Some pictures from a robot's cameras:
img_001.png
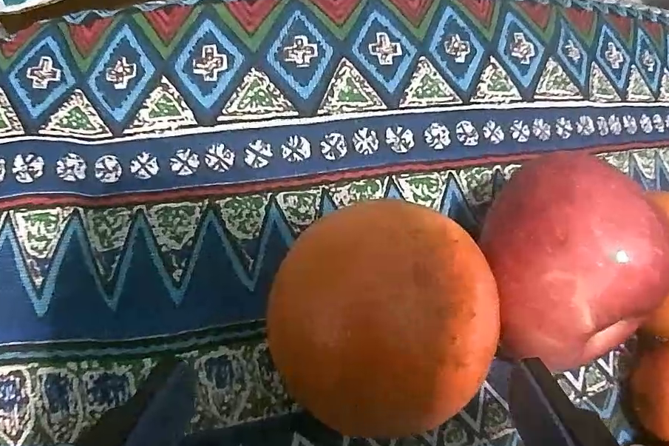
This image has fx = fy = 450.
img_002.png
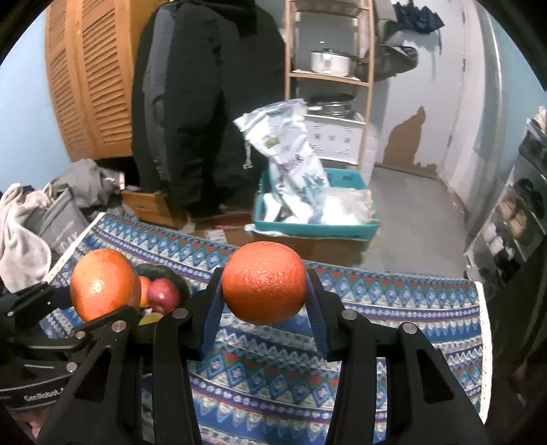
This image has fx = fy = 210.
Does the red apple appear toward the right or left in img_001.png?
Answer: Right.
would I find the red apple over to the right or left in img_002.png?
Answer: Left.
